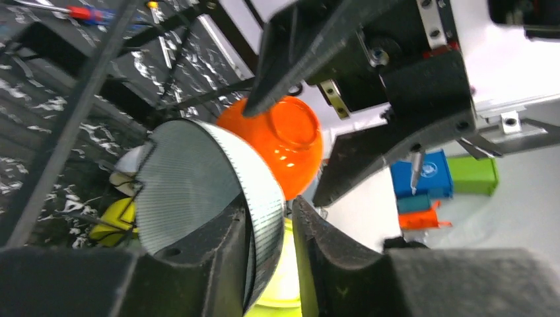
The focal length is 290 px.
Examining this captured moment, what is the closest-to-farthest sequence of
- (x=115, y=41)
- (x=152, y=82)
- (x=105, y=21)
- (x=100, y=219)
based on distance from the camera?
(x=115, y=41) < (x=100, y=219) < (x=105, y=21) < (x=152, y=82)

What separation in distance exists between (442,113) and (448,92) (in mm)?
14

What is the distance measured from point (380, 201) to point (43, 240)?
2.887 m

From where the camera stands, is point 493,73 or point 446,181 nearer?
point 493,73

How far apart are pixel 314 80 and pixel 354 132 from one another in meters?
0.052

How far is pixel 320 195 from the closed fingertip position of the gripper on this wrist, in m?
0.061

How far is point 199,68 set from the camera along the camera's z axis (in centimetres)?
61.4

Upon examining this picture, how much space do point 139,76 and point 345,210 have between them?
269.8 centimetres

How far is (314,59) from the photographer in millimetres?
152

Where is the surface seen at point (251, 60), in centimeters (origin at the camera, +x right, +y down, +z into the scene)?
(-2.4, -10.4, 29.5)

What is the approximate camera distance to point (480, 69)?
0.752 m

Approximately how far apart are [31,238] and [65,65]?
0.196m

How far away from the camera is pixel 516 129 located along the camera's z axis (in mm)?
795

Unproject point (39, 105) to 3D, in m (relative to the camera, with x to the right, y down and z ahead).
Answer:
(-0.272, -0.064, 0.326)

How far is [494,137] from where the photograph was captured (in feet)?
2.706

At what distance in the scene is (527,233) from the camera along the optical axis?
8.291 feet

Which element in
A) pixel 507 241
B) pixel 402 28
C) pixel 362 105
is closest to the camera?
pixel 402 28

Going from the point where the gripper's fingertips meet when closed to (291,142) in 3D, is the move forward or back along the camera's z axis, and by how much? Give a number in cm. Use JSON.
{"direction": "forward", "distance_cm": 10.4}

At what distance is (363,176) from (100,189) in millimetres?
340

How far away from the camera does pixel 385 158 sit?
0.641ft

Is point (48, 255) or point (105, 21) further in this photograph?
point (105, 21)

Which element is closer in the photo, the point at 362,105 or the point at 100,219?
the point at 362,105

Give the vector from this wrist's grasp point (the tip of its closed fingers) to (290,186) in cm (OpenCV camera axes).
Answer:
(1.8, 0.6, 12.1)

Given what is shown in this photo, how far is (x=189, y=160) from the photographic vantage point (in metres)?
0.158

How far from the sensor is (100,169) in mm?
377

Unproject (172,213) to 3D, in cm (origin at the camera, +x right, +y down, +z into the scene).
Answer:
(-6.0, 3.1, 16.7)

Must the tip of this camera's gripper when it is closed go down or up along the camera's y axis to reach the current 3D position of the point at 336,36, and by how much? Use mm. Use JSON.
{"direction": "up", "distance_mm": 84}
